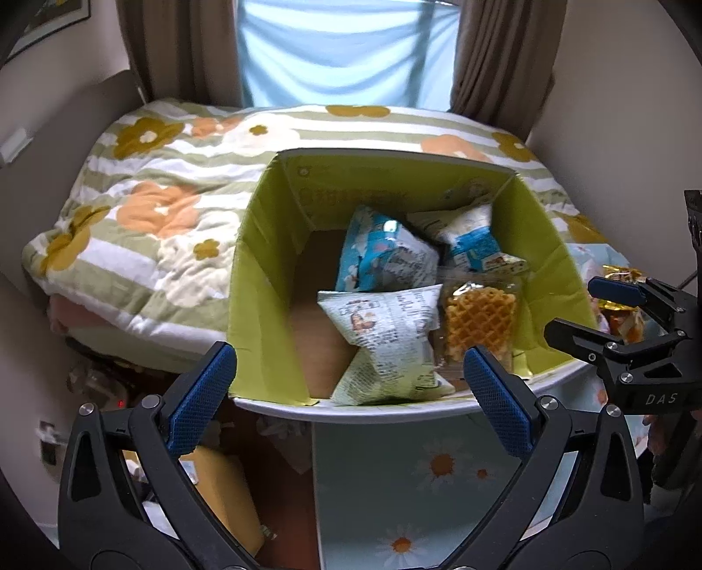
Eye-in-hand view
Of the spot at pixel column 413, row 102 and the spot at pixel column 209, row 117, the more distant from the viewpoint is the spot at pixel column 413, row 102.
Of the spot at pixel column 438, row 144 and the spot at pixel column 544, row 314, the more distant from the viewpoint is the spot at pixel column 438, row 144.
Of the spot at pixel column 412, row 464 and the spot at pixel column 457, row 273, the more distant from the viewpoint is the spot at pixel column 457, row 273.
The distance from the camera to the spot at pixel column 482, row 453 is 21 centimeters.
